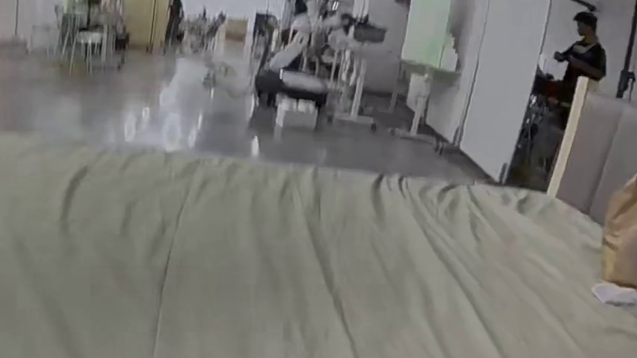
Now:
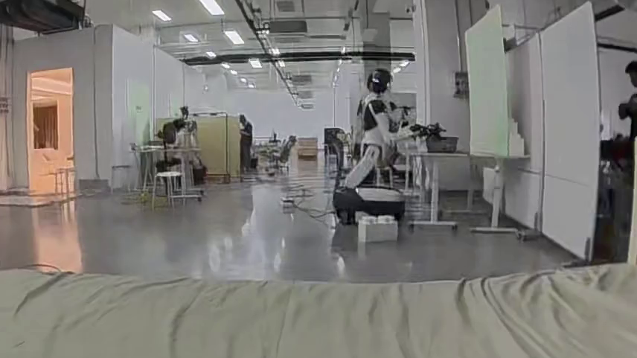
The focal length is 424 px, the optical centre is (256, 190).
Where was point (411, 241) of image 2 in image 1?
[328, 131]
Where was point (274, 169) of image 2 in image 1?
[200, 45]
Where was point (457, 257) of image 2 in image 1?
[372, 153]
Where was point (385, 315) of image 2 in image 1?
[296, 197]
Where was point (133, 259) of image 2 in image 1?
[45, 122]
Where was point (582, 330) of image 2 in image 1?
[498, 247]
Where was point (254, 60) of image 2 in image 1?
out of view
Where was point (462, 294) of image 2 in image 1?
[378, 188]
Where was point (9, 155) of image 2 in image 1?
out of view
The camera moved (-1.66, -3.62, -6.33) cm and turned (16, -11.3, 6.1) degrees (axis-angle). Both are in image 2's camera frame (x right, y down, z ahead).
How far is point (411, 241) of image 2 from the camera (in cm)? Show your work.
In image 1: (328, 131)
Lens distortion: too large to triangulate
Estimated depth ≈ 347.3 cm
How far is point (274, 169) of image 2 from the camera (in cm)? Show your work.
In image 1: (200, 45)
Lens distortion: too large to triangulate
Estimated depth ≈ 716.9 cm
